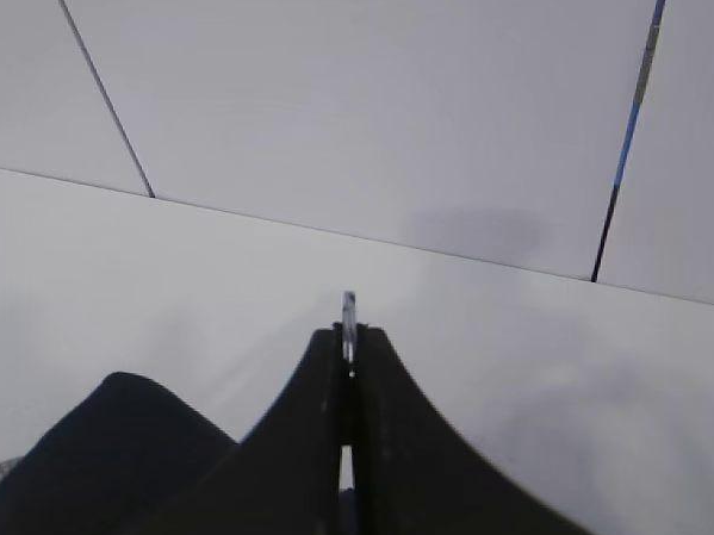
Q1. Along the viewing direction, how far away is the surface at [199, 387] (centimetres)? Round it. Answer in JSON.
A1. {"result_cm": 42}

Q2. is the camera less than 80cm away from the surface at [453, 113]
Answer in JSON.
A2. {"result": true}

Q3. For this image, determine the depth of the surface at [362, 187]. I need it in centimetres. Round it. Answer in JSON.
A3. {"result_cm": 47}

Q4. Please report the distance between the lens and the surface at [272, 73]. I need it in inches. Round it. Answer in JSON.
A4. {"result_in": 16}

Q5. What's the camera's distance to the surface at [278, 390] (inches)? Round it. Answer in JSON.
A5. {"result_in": 16}

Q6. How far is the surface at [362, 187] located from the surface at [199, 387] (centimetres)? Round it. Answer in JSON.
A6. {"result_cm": 20}

